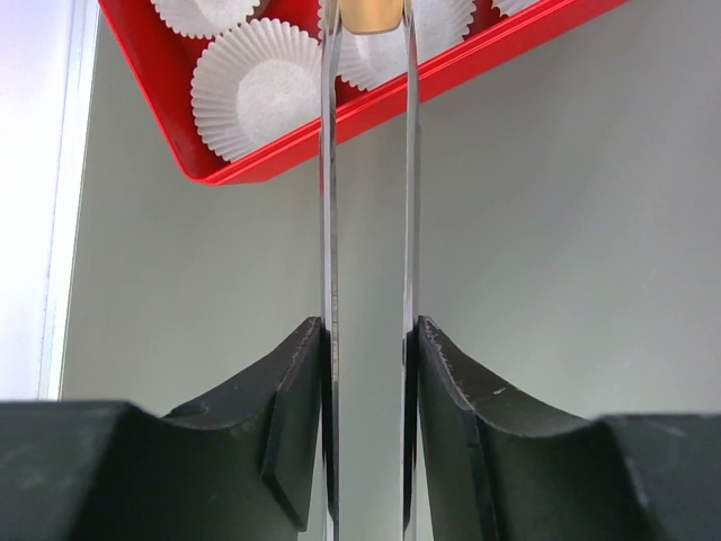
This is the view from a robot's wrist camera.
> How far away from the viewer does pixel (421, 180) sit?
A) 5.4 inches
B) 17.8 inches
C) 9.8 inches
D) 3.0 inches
C) 9.8 inches
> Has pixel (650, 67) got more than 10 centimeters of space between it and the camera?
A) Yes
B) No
A) Yes
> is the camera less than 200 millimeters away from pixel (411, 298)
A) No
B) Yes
A) No
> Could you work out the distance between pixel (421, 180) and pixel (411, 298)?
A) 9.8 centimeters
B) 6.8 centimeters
B) 6.8 centimeters
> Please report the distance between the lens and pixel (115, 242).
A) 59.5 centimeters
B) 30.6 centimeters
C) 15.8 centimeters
B) 30.6 centimeters
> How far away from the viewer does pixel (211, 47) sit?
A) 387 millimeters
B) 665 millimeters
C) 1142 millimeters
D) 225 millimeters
D) 225 millimeters
